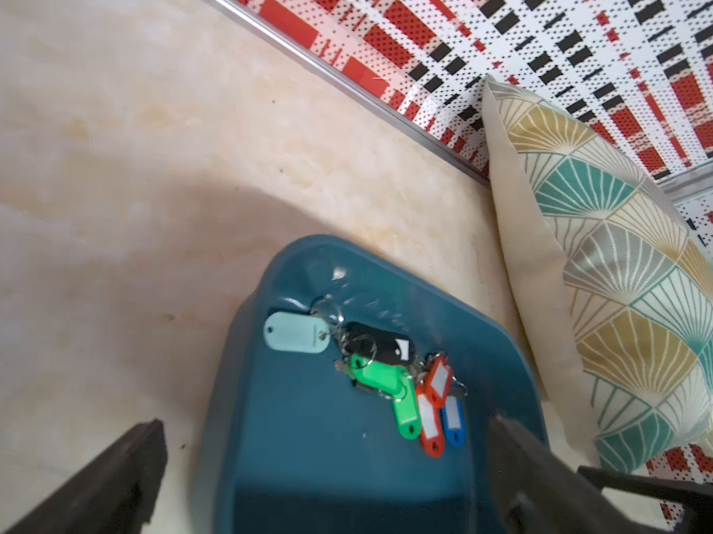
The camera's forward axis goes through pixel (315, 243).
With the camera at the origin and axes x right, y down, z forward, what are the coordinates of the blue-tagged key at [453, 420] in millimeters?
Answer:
107, 136, 285
